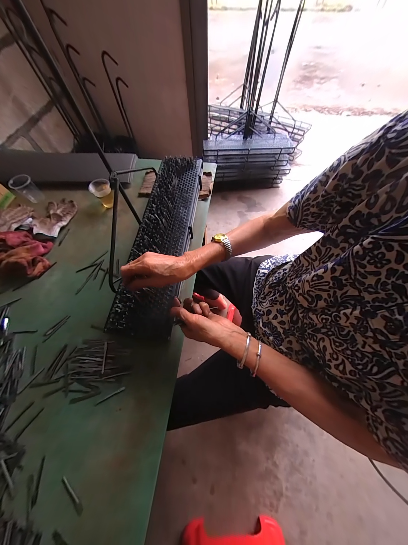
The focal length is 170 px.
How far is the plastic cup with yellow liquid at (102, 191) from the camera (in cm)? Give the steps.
Edge pixels: (90, 183), (112, 206)
True span ≈ 11.4 cm
Apparent span = √((112 - 90)² + (206 - 183)²) = 32 px
Distance from the camera = focal length · true span / apparent span = 170 · 11.4 / 32 = 60.6 cm
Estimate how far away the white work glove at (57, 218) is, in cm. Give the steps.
Edge pixels: (64, 198), (35, 234)
True span ≈ 15.8 cm
Apparent span = √((64 - 35)² + (234 - 198)²) = 46 px
Distance from the camera = focal length · true span / apparent span = 170 · 15.8 / 46 = 58.4 cm
